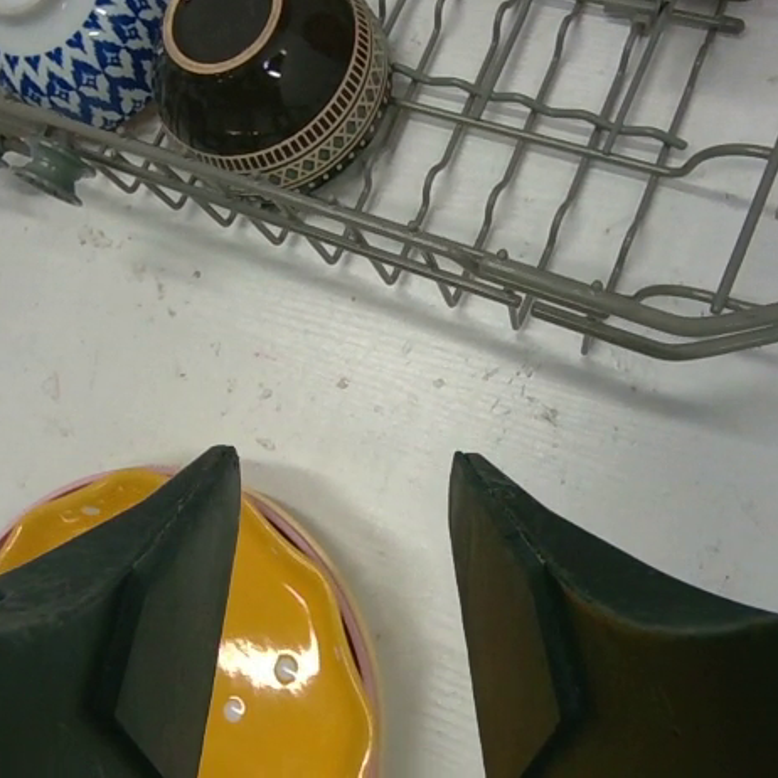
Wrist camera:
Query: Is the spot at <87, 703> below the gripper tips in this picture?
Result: Yes
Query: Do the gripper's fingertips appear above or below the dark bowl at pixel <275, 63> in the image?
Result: Below
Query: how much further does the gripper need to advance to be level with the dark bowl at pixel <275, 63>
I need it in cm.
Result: 19.5 cm
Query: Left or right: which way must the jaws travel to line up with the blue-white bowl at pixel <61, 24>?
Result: Left
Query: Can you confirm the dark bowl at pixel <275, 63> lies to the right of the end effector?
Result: No
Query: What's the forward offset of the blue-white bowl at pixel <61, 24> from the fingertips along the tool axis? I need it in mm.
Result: 250 mm
